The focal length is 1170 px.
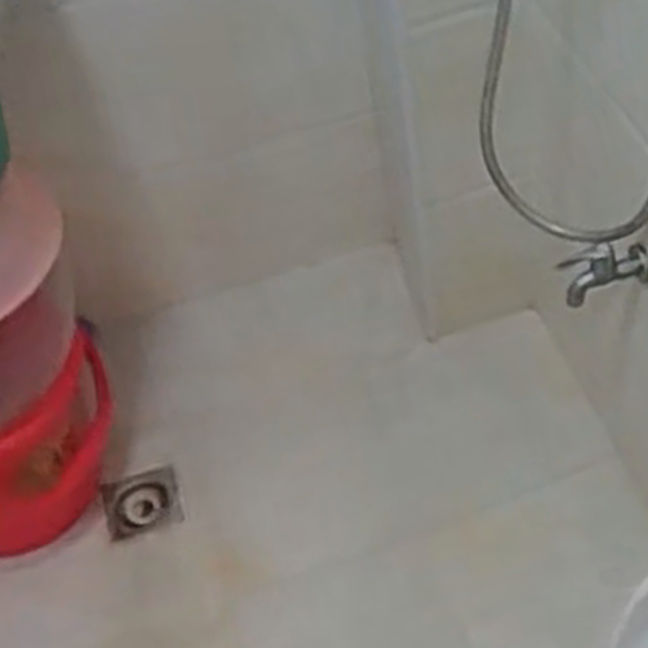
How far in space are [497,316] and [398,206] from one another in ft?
0.867

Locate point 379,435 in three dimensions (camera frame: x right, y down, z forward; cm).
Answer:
(9.5, 18.1, 195.0)

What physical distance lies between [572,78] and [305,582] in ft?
2.772

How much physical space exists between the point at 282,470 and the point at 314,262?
1.294 ft

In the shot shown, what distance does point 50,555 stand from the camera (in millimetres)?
1894

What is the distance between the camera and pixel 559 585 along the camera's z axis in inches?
64.83

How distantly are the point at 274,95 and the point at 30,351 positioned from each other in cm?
55.8

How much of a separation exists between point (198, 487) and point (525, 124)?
0.784m

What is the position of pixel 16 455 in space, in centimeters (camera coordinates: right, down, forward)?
(-41.1, 17.3, 165.9)

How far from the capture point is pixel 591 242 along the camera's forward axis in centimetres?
138.7

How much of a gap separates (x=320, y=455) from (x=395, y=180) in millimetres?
467

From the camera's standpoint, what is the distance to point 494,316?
202.9cm

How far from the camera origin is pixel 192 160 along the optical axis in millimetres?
2009

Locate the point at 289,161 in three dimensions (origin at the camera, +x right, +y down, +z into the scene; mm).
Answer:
(-56, -276, 1980)

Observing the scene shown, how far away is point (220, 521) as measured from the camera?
1901 mm

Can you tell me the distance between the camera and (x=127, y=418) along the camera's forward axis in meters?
2.047

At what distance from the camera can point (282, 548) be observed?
1.851 meters

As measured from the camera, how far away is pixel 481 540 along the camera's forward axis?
1.756 m
